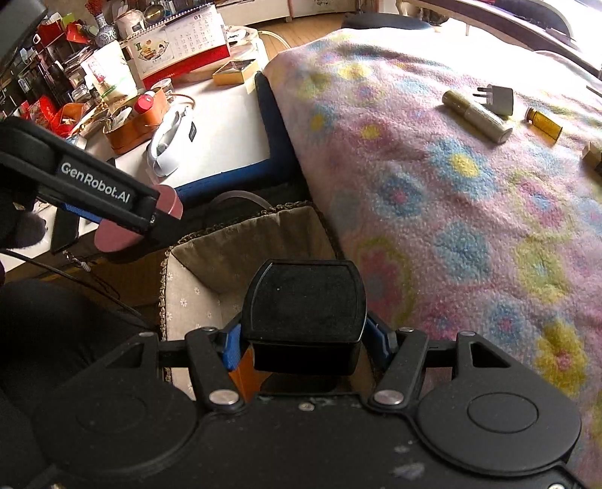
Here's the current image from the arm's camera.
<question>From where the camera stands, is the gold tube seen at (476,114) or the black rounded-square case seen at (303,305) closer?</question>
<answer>The black rounded-square case.</answer>
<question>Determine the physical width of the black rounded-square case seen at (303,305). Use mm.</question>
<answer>The black rounded-square case seen at (303,305): about 53mm.</answer>
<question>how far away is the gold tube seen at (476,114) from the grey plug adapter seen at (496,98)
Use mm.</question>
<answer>I'd say 58mm.</answer>
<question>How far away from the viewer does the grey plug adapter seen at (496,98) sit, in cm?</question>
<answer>Depth: 24cm.</answer>
